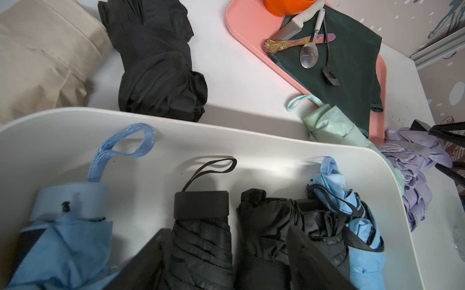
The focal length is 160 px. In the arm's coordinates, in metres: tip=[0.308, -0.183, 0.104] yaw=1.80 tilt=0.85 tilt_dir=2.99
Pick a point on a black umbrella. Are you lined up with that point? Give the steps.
Black umbrella: at (201, 213)
Where the gripper would land if lowered straight down: (204, 220)
Offset right in the image ≈ -0.003 m
Offset up in the image ≈ 0.006 m
Image right, in the arm's axes = (cos(yaw), sin(yaw)) = (cos(1.80), sin(1.80)) = (-0.227, 0.974)
Image up, in the arm's axes = (-sin(yaw), cos(yaw)) = (-0.974, -0.227)
Move = offset right × image right + offset up × image up = -0.003 × (-0.227, 0.974) + 0.006 × (-0.974, -0.227) = (-0.005, -0.004) m
Target = tip + move = (0.308, -0.183) + (-0.005, -0.004) = (0.303, -0.187) m
Length of the move = √((-0.005)² + (-0.004)²) = 0.006 m
Lined up (within 0.02 m)? 0.006 < 0.02, so yes
